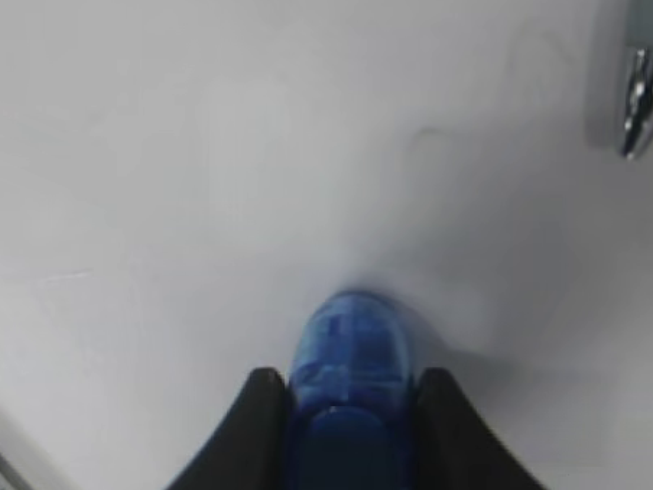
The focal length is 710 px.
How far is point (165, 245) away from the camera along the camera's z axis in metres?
0.133

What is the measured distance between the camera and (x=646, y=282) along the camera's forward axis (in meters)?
0.119

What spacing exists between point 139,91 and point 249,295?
4.1 centimetres

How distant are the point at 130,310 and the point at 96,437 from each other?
0.033 m

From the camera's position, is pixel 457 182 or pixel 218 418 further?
pixel 218 418

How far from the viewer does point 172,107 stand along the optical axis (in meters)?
0.123

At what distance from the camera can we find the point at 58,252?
13.8 centimetres

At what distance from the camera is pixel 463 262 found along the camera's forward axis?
0.405 feet

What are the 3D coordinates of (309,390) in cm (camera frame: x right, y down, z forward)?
(-0.2, 2.1, 10.1)

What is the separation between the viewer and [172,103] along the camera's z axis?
12.3cm

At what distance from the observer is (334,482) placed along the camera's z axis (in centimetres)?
9.9

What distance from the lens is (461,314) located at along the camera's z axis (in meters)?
0.127

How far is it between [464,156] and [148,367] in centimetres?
7.6

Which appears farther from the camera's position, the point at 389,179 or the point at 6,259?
the point at 6,259

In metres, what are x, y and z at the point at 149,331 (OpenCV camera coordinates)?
(-0.035, 0.017, 0.141)

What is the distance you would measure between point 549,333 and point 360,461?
0.154ft

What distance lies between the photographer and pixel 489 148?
116 millimetres

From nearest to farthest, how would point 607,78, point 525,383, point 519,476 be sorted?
point 519,476, point 607,78, point 525,383

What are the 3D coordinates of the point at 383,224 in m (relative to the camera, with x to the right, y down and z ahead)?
(0.010, -0.004, 0.124)

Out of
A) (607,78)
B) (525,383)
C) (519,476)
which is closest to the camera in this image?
(519,476)

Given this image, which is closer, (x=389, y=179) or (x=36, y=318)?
(x=389, y=179)

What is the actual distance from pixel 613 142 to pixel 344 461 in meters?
0.064
